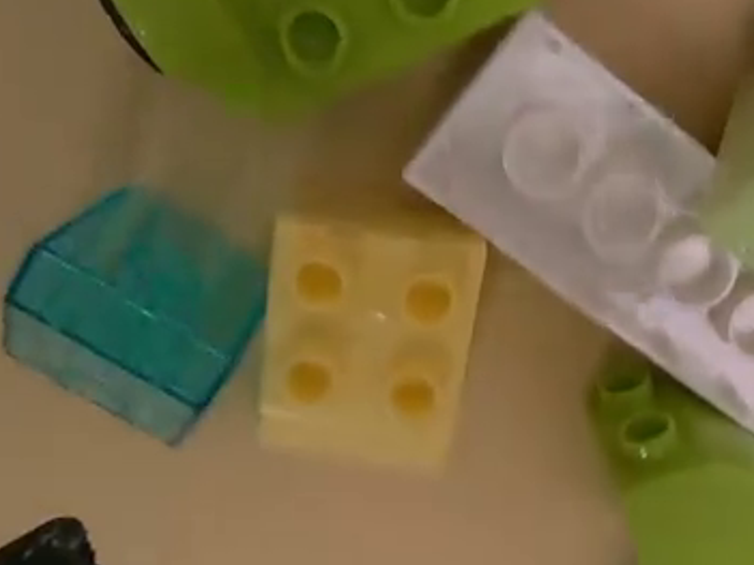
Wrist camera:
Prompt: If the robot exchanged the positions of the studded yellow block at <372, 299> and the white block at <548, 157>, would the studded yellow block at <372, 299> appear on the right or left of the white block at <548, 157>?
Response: Right.

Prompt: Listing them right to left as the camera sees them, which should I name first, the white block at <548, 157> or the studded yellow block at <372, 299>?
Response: The white block.

